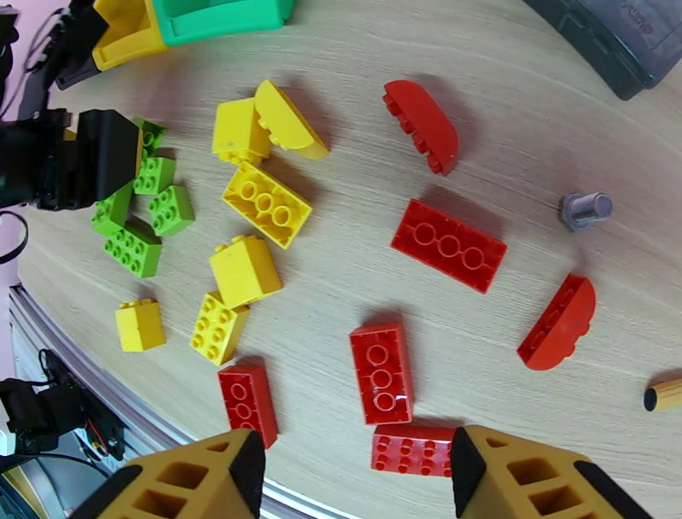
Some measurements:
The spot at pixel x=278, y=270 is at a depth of 255 millimeters.
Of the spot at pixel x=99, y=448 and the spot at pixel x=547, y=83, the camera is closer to the spot at pixel x=547, y=83.
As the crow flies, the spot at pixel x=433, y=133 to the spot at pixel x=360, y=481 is 256 millimeters.
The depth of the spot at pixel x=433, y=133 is 191 millimeters.
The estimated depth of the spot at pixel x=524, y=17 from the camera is 194 millimeters.
